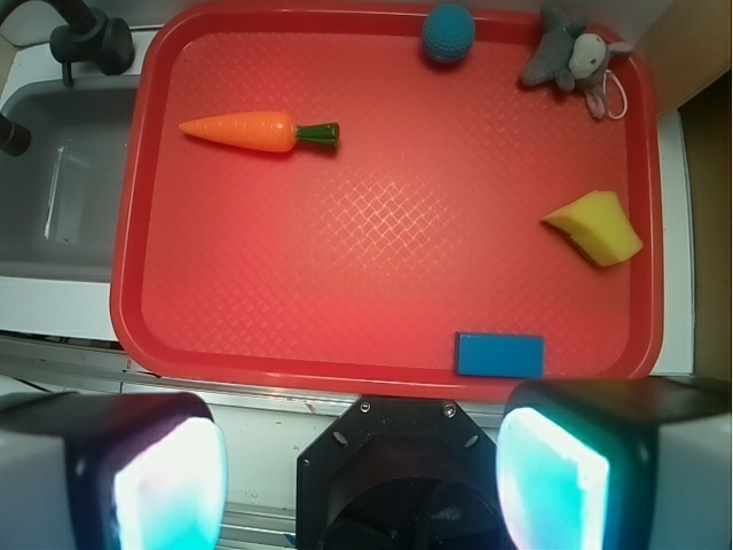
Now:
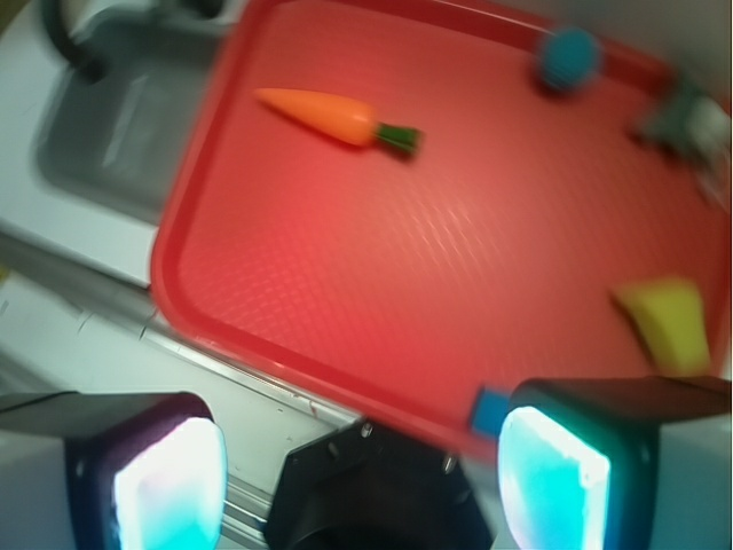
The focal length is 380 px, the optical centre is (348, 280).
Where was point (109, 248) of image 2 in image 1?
[66, 314]
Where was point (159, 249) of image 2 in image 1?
[116, 299]
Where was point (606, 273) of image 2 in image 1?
[534, 205]
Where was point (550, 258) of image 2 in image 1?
[482, 206]
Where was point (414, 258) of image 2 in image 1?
[363, 239]
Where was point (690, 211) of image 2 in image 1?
[589, 133]
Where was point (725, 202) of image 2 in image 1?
[618, 115]
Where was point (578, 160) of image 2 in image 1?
[481, 117]
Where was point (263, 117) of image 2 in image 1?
[189, 150]
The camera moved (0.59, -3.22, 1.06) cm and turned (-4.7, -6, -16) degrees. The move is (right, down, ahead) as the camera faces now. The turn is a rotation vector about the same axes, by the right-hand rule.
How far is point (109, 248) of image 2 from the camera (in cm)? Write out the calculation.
In image 1: (66, 314)
Lens distortion: too large to triangulate
Depth by eye ≈ 32.9 cm
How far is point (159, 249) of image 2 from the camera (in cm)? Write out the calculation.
In image 1: (116, 299)
Lens distortion: small
Without the rotation = (116, 299) rotated by (4.7, 6, 16) degrees = (174, 212)
Shift in y = 212 - 249 = -37 px
Pixels from centre = 212 - 280 = -68 px
Depth = (focal length × move down - pixels from centre × move ahead) / shift = (380 × (-3.22) - (-68) × 1.06) / (-37) = (-1223.6 - (-72.08)) / (-37) = -1151.52 / (-37) = 31.1 cm
